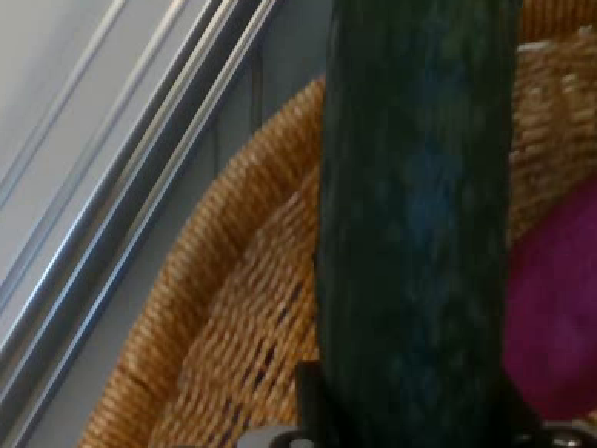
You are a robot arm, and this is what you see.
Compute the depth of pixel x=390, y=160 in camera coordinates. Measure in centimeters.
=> Roughly 13.8 cm from the viewpoint.
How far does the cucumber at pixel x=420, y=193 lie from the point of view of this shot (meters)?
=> Around 0.137 m.
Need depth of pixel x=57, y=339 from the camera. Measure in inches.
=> It's 16.2 in away.
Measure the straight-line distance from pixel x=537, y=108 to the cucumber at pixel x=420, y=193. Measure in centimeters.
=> Best guess: 16.1 cm.
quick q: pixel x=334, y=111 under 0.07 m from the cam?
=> nope
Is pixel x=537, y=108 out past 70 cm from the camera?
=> nope
